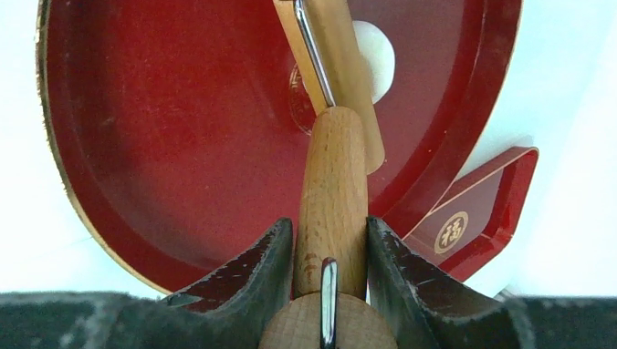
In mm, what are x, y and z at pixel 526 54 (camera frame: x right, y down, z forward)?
(203, -113, 355)

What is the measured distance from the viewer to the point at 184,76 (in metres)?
0.188

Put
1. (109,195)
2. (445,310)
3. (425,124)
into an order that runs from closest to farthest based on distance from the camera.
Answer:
(445,310), (109,195), (425,124)

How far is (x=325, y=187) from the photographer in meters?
0.135

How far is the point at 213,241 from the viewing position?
243 millimetres

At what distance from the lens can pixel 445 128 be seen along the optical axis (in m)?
0.329

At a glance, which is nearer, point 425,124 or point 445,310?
point 445,310

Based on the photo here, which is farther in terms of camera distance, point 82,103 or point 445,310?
point 82,103

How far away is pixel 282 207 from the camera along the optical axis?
265 mm

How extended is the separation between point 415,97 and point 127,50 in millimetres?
201

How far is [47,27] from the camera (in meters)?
0.133

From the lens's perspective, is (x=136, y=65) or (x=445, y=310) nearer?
(x=445, y=310)

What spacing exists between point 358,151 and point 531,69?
1.019 feet

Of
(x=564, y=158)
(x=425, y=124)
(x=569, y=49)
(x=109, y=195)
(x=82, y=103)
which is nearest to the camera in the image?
(x=82, y=103)

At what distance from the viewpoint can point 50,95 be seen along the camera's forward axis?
14.4 cm

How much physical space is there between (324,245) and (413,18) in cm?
19.8

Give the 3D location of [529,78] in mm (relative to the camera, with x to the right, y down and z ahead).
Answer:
(222, -96, 381)

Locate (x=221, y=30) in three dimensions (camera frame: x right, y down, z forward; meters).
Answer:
(-0.041, -0.068, 0.188)

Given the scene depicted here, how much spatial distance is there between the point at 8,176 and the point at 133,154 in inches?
1.91

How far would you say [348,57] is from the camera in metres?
0.178

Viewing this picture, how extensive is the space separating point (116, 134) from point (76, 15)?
52mm

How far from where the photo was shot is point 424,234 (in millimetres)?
396

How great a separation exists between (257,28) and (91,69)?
0.254 feet
